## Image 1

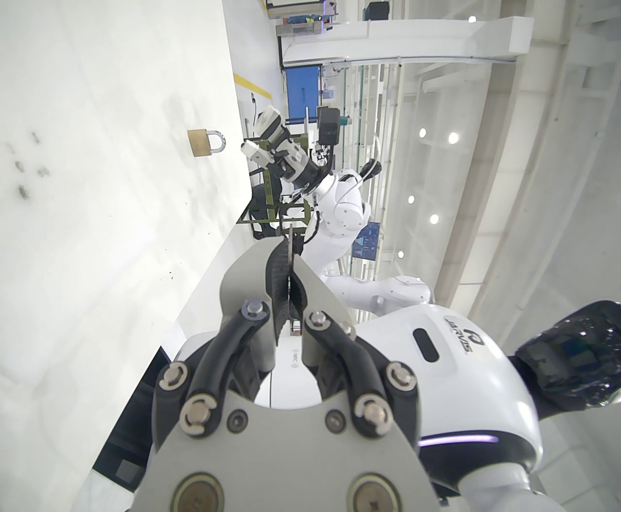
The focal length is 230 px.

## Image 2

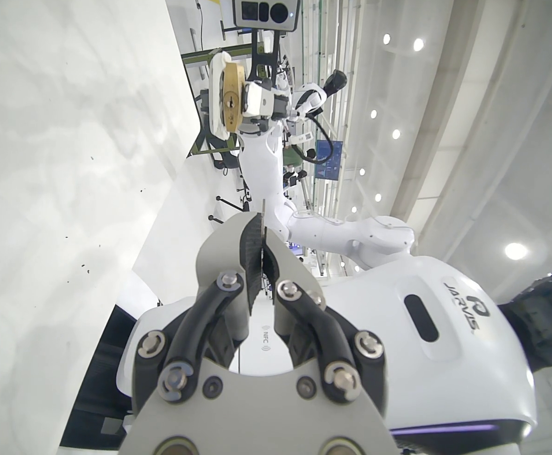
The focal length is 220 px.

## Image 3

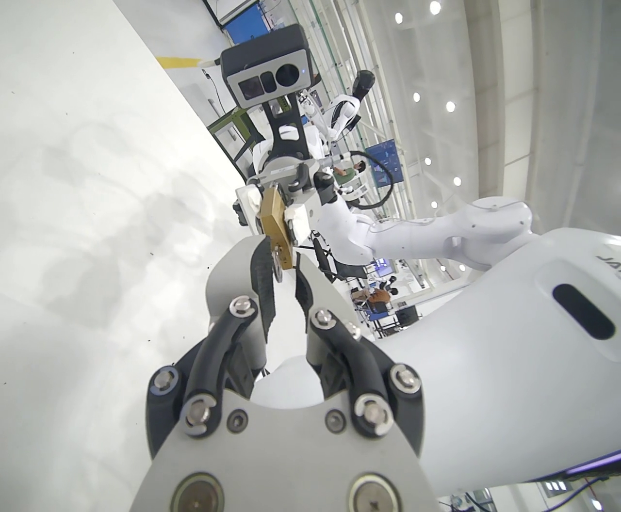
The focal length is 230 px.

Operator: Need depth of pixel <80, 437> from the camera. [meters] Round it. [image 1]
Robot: Pixel <80, 437> sits about 0.2 m away.
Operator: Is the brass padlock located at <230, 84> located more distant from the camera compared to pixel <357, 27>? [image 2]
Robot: no
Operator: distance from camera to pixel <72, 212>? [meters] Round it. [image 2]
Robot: The depth is 0.2 m.
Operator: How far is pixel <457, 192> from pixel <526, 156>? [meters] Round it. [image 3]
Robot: Somewhere around 1.4 m.
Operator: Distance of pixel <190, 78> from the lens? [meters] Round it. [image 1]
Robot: About 0.4 m.
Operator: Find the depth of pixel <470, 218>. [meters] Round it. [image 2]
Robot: 3.7 m or so.
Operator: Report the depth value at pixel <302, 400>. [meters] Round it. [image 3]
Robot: It's roughly 0.3 m from the lens.
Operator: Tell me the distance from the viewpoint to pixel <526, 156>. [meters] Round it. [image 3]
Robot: Approximately 3.6 m.
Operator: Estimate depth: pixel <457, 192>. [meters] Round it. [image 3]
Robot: Depth: 5.0 m.
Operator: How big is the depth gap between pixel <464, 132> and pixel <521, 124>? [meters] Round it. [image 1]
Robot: That's about 1.0 m.
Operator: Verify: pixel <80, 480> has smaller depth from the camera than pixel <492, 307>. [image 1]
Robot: yes
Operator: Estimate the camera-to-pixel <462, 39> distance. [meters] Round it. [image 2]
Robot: 3.0 m from the camera.
